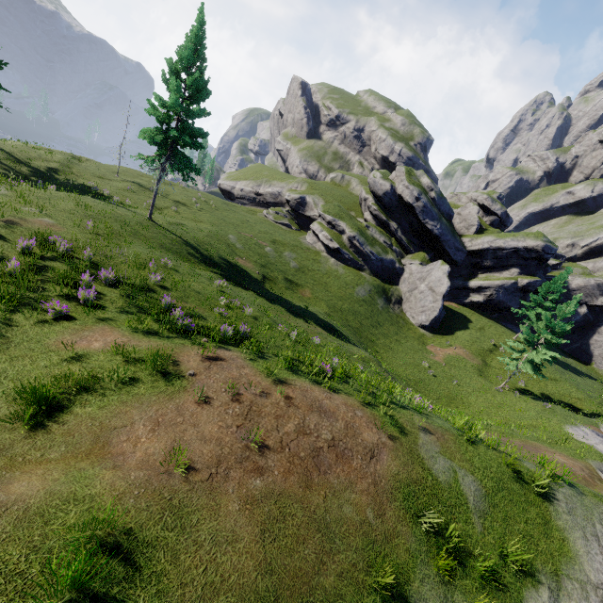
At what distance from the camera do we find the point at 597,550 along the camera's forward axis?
951cm

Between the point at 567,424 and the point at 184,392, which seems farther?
the point at 567,424

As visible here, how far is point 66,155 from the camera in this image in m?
33.6

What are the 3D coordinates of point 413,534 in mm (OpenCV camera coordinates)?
(2989, 6242, 8070)

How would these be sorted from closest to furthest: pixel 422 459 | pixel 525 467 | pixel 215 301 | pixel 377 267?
pixel 422 459 → pixel 525 467 → pixel 215 301 → pixel 377 267

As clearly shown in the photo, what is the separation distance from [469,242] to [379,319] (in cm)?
2119

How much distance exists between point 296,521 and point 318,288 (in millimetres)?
29006

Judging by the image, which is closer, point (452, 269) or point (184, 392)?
point (184, 392)

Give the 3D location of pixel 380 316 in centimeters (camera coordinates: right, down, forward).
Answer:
(979, 182, 3750)

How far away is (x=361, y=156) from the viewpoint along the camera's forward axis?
6725 centimetres

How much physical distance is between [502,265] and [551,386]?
18.2m

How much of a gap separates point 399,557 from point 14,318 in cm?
1293

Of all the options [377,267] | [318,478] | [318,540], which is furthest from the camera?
[377,267]

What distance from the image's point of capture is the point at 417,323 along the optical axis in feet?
132

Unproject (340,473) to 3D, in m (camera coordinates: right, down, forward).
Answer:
(1.09, 4.78, 8.38)

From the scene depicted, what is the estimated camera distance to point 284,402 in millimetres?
9625

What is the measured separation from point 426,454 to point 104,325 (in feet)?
39.1

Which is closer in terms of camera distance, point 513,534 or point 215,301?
point 513,534

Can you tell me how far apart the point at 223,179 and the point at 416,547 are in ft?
199

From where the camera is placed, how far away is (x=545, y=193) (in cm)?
7150

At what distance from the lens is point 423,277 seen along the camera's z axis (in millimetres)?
41656

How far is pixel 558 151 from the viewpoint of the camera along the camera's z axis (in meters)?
74.4

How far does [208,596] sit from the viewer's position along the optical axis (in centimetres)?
502
